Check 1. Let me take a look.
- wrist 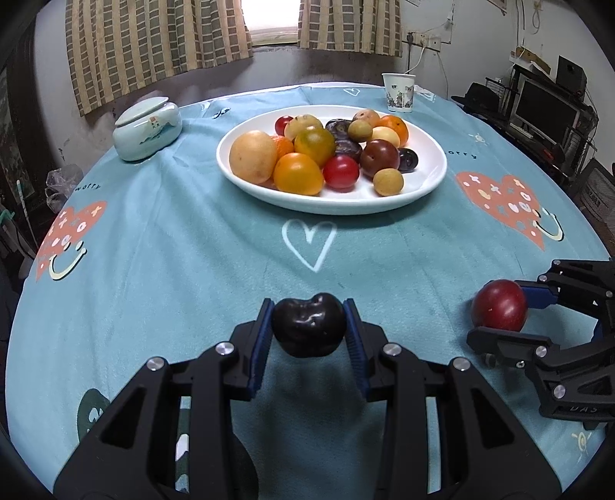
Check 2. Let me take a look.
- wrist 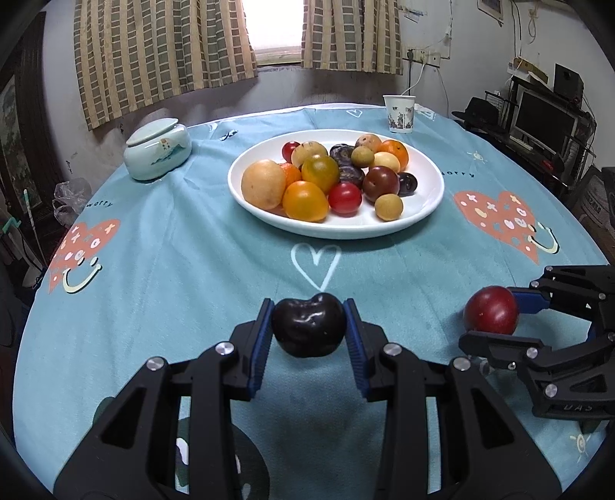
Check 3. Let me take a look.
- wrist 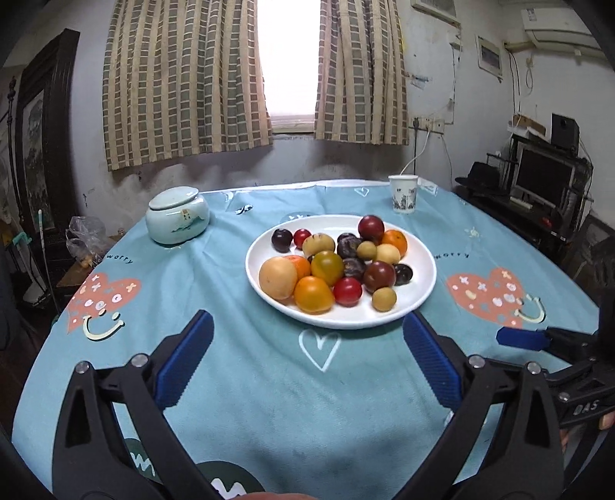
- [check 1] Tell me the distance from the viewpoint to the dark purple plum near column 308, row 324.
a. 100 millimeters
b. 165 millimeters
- a
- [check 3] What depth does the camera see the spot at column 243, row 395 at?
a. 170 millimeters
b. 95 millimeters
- a
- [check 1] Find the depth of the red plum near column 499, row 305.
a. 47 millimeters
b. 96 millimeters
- b
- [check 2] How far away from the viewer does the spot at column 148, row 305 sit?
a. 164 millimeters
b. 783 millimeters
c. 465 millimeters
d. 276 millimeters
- a
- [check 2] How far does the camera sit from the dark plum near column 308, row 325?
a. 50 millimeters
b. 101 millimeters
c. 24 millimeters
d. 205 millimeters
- b
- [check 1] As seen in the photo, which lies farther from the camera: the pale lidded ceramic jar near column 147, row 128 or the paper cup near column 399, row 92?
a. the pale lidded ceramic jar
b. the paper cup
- b
